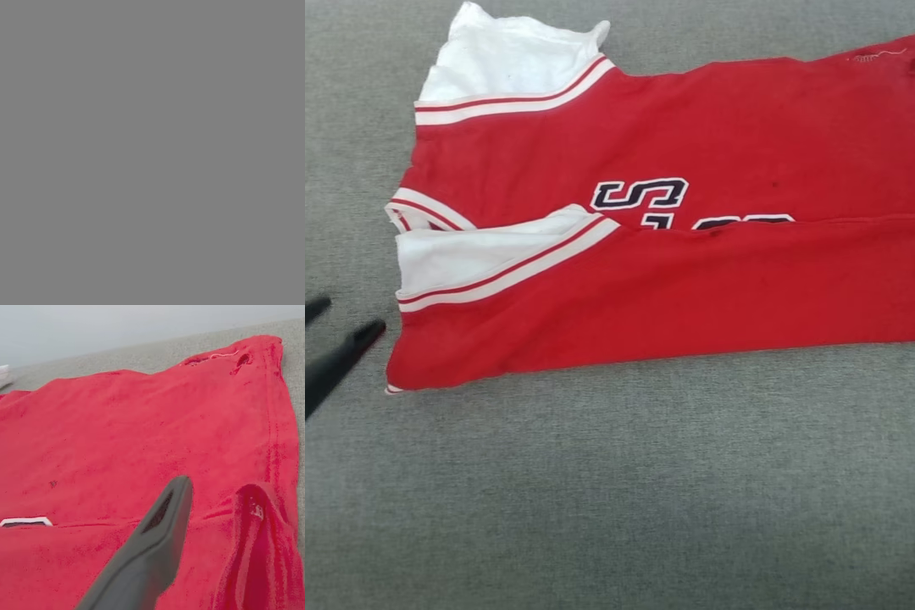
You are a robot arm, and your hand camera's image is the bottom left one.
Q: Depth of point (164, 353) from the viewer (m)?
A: 0.332
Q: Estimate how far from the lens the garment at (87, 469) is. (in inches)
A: 10.2
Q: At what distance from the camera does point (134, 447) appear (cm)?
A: 25.6
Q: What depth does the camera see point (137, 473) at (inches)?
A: 9.4
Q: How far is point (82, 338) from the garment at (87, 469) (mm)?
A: 382
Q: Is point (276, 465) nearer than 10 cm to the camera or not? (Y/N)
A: N
